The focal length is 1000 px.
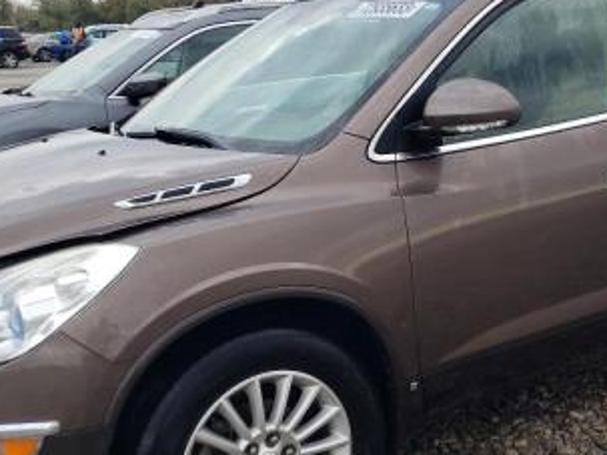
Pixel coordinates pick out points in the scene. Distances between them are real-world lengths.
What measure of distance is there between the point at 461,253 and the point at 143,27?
17.0 feet

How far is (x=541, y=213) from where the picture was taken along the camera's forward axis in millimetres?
3301

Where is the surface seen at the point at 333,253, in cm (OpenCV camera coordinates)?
(9, 8, 295)

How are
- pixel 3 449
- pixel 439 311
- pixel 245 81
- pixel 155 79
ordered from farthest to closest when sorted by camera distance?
pixel 155 79 > pixel 245 81 > pixel 439 311 > pixel 3 449

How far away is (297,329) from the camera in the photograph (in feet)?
9.77

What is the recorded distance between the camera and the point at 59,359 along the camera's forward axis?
258 cm

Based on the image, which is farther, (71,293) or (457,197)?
(457,197)

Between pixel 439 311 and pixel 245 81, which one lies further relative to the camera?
pixel 245 81

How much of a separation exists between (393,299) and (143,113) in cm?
153

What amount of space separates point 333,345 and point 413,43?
1051 millimetres

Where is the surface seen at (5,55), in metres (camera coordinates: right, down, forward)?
(-12.01, -6.95, 42.56)

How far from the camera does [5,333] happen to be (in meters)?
2.62

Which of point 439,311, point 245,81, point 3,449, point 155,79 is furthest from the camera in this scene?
point 155,79

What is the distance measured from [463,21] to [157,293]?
1.41 m

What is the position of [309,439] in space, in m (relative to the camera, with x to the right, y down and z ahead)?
(0.02, 0.64, 3.00)

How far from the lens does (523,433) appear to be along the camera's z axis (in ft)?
12.7

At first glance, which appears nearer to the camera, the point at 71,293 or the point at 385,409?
the point at 71,293

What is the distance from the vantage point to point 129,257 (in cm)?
271

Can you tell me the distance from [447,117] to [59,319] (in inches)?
49.5

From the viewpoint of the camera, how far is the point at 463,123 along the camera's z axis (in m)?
3.01

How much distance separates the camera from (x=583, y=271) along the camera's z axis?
343cm

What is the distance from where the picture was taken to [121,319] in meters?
2.63

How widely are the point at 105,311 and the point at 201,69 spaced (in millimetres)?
1854
